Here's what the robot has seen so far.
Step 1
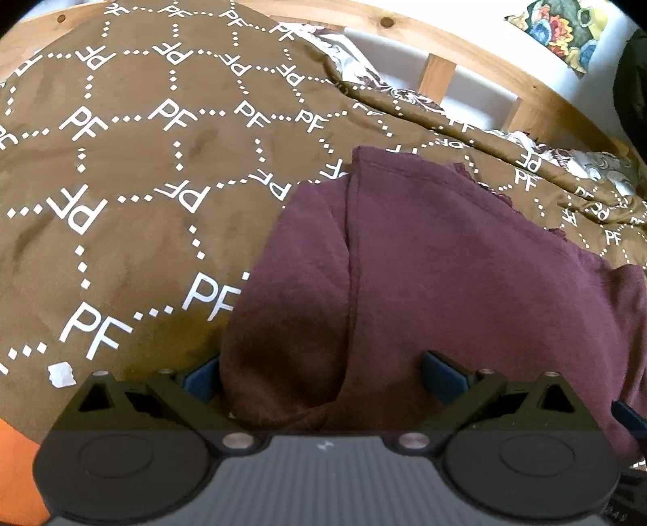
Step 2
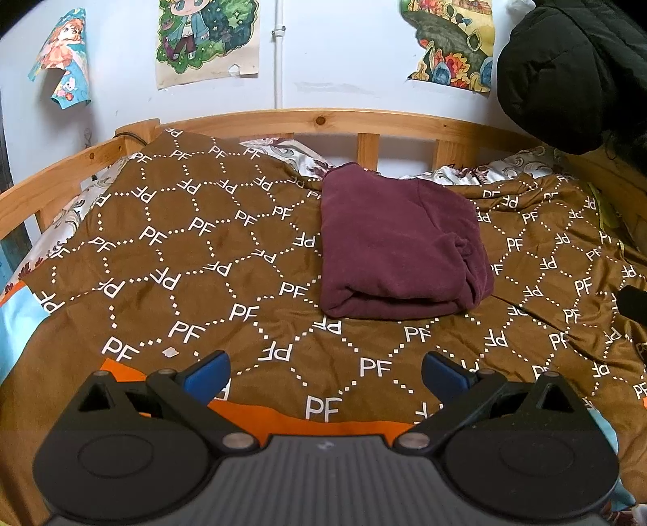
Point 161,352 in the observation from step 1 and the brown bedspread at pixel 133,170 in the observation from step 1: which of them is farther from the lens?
the brown bedspread at pixel 133,170 in the observation from step 1
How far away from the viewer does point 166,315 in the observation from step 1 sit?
approximately 5.6 in
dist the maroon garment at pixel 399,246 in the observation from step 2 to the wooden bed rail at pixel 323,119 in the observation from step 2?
approximately 15.4 in
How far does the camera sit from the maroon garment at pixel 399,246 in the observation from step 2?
approximately 13.5 in
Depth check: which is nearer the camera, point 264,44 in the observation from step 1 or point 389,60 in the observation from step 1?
point 264,44 in the observation from step 1
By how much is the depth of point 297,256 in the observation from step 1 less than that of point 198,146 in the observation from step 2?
11.5 in
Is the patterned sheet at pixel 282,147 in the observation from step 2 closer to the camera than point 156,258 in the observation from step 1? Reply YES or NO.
NO
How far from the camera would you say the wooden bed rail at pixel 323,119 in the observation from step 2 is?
approximately 22.6 in
